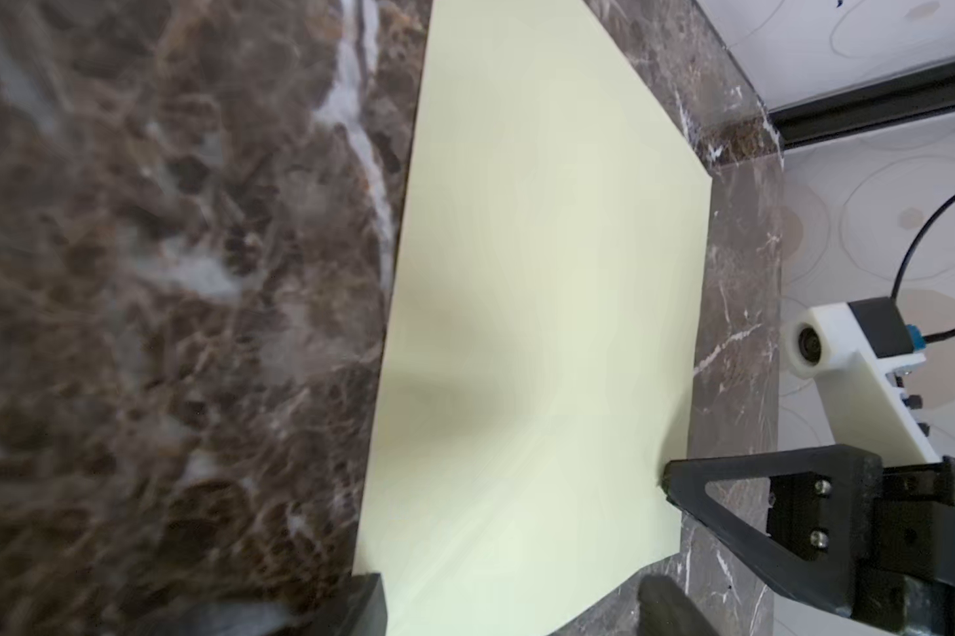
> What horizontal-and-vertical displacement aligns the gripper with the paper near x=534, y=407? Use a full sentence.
Aiming the tool tip at the paper without moving forward requires 0.8 centimetres to the right and 0.7 centimetres up.
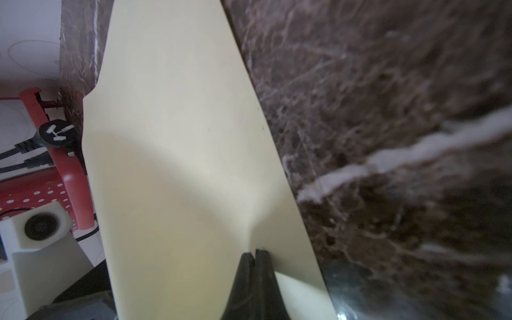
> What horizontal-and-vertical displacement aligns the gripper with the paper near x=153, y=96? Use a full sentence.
Aiming the tool tip at the paper without moving forward requires 6.3 centimetres to the left and 7.1 centimetres up.
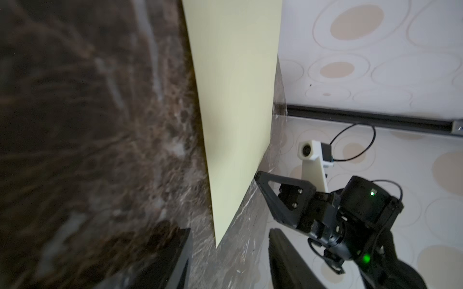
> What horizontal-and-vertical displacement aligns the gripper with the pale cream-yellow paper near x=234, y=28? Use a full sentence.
Aiming the tool tip at the pale cream-yellow paper without moving forward requires 0.3 centimetres to the right and 10.4 centimetres up.
